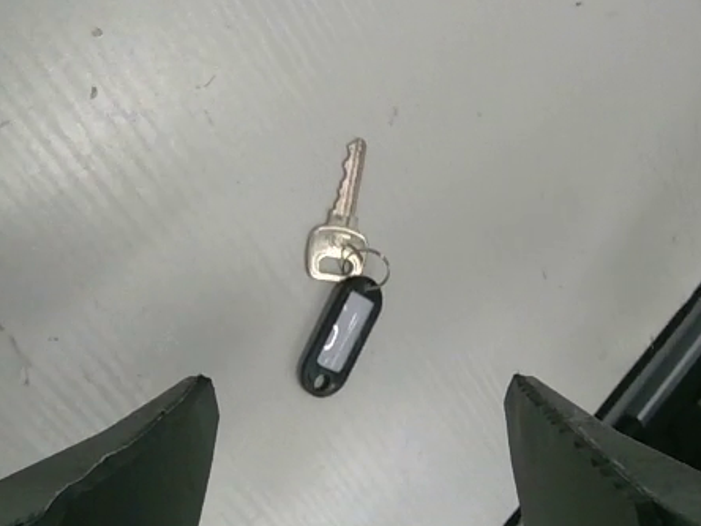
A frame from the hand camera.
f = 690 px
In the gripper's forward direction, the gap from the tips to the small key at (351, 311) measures 83 millimetres.
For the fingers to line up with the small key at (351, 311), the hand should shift 7 millimetres left.
